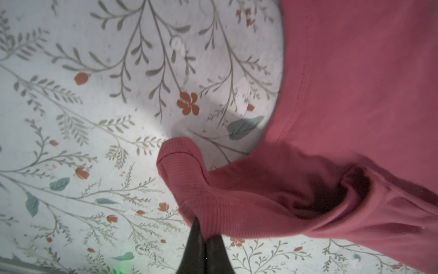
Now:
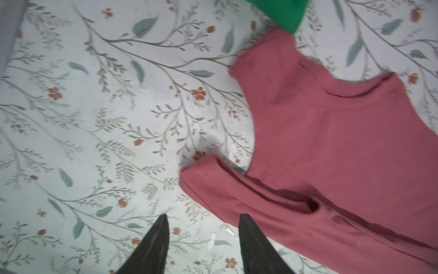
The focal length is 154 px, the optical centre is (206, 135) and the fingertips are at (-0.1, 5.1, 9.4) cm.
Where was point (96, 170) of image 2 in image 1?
[29, 126]
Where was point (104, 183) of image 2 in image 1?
[47, 146]
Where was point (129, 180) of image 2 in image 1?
[83, 141]
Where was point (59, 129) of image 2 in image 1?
out of view
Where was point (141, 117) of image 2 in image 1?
[75, 29]
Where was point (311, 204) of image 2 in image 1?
[359, 184]
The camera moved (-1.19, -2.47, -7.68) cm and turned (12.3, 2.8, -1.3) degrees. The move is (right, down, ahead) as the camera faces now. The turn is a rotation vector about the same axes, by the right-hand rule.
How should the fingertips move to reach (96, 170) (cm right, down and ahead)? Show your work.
Match in image 1: (29, 126)
Lens distortion: small
With the camera's turn undone = (29, 126) rotated by (-12.3, -2.8, 1.3) degrees = (9, 155)
Shift in x = 9 - 96 = -87 px
Pixels from centre = 9 - 206 = -197 px
Depth = (focal length × move right - pixels from centre × move ahead) / shift = (154 × (-1.19) - (-197) × (-7.68)) / (-87) = (-183.26 - 1512.96) / (-87) = -1696.22 / (-87) = 19.5 cm
Right of the camera ≈ -13.9 cm
Down from the camera ≈ 4.1 cm
Offset = (right, down, depth) - fingertips = (-13.9, 4.1, 19.5) - (-0.1, 5.1, 9.4) = (-13.8, -1.0, 10.1) cm
Between the fingers? no
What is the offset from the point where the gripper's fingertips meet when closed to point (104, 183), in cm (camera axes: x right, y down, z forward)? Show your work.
Match in image 1: (47, 146)
Lens distortion: small
With the camera's turn undone = (47, 146) rotated by (-12.3, -2.8, 1.3) degrees = (23, 178)
Shift in x = 23 - 104 = -81 px
Pixels from centre = 23 - 206 = -183 px
Depth = (focal length × move right - pixels from centre × move ahead) / shift = (154 × (-1.19) - (-183) × (-7.68)) / (-81) = (-183.26 - 1405.44) / (-81) = -1588.7 / (-81) = 19.6 cm
Right of the camera ≈ -12.9 cm
Down from the camera ≈ 5.7 cm
Offset = (right, down, depth) - fingertips = (-12.9, 5.7, 19.6) - (-0.1, 5.1, 9.4) = (-12.8, 0.6, 10.2) cm
Between the fingers? no
